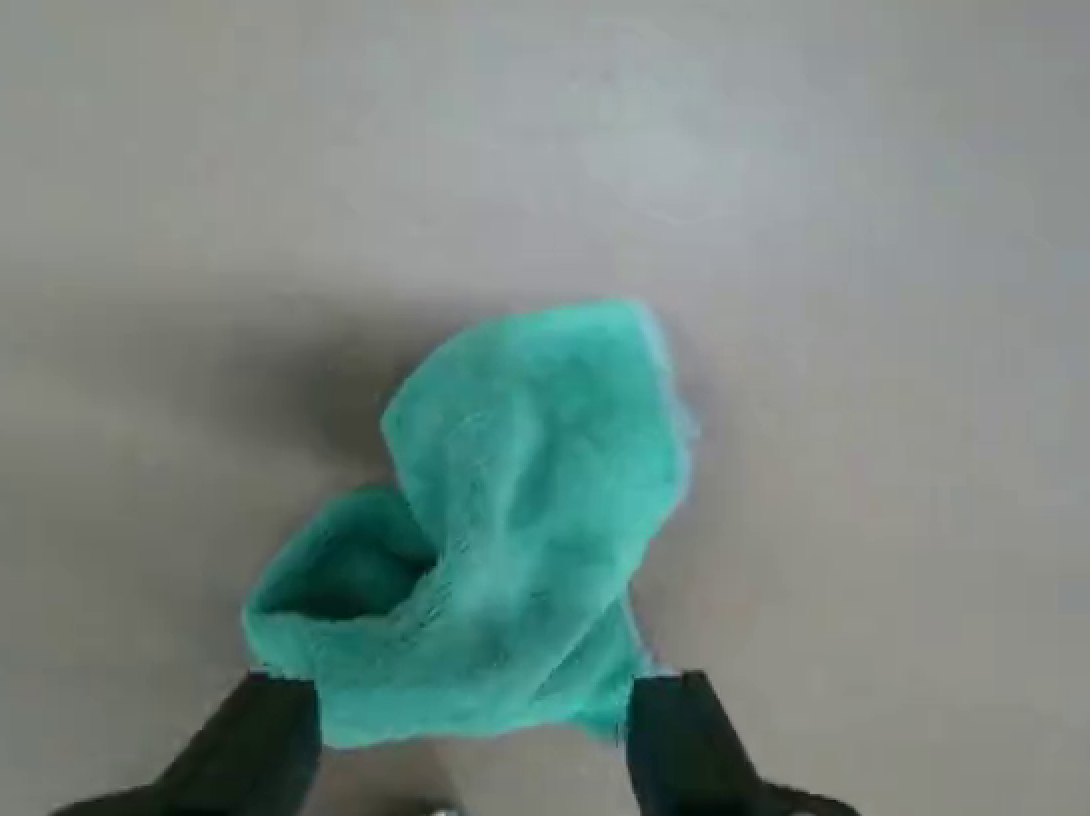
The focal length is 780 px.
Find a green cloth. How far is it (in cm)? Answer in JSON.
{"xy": [449, 603], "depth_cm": 18.7}
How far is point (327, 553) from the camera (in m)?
0.217
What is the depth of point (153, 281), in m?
0.213
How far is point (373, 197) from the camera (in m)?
0.209
